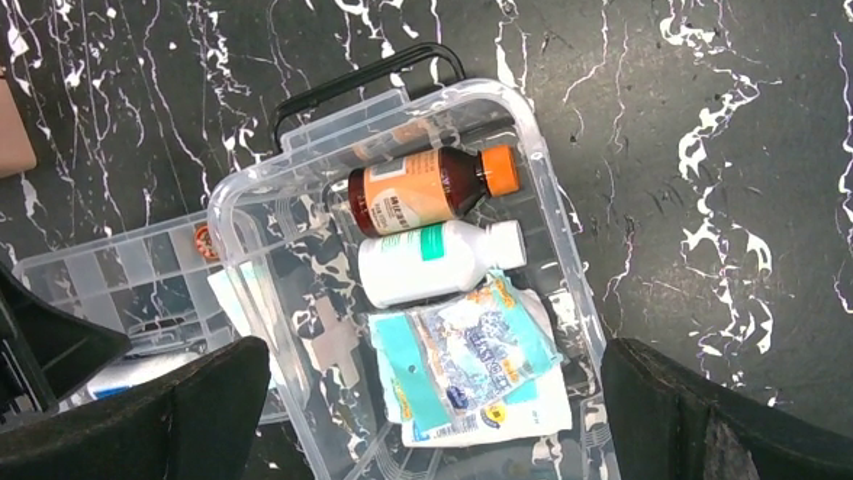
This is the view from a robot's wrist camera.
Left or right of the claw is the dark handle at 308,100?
left
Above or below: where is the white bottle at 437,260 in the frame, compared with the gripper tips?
above
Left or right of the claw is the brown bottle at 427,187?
left
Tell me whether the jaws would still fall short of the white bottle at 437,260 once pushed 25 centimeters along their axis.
no
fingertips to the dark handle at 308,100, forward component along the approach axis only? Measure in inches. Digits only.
7.1
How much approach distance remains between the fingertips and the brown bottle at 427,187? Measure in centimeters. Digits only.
17.2
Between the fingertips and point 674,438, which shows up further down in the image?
point 674,438
